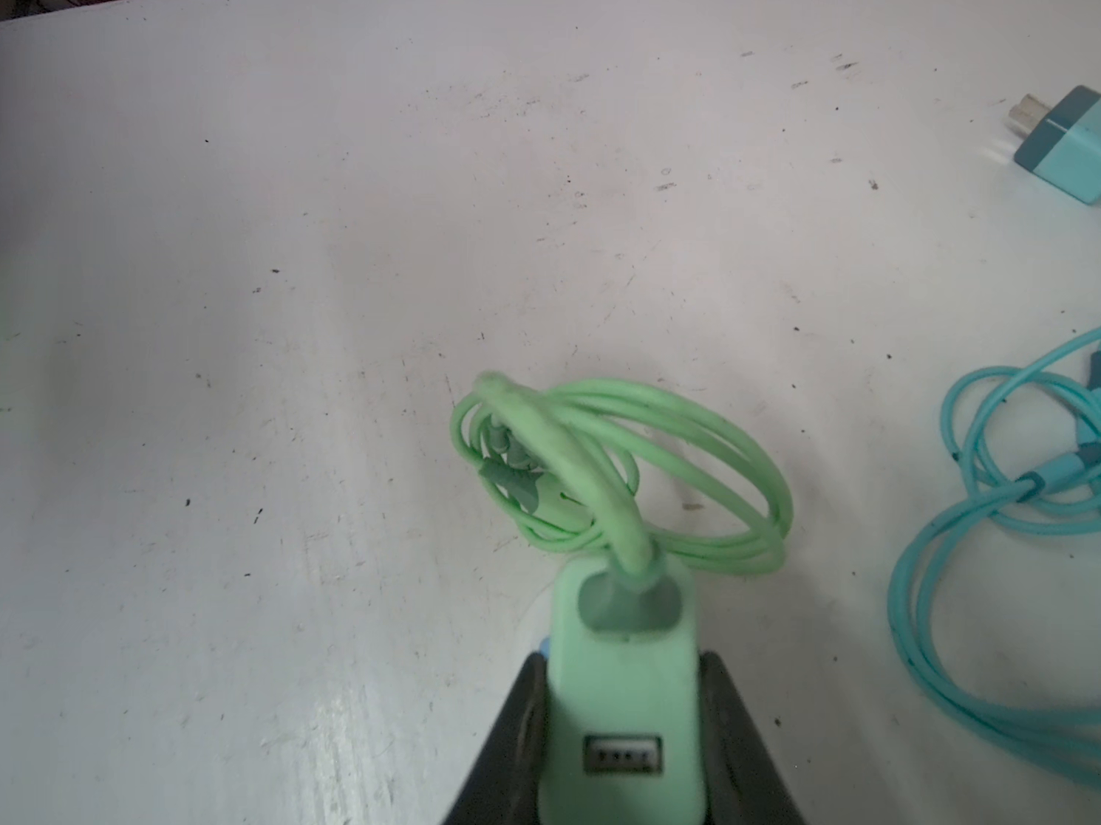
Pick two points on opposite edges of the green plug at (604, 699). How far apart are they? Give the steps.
Physical size: about 2.4 cm
Edges: (548, 699), (700, 699)
Size in pixels = 700 - 548 = 152 px
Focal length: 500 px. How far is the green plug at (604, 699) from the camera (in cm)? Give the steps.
Distance from the camera = focal length * physical size / size in pixels = 500 * 2.4 / 152 = 7.9 cm
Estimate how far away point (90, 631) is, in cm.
16.5
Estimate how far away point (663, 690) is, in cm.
7.9
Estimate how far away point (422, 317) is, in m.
0.22
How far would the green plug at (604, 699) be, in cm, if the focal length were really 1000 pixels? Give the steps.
Distance from the camera = focal length * physical size / size in pixels = 1000 * 2.4 / 152 = 15.8 cm
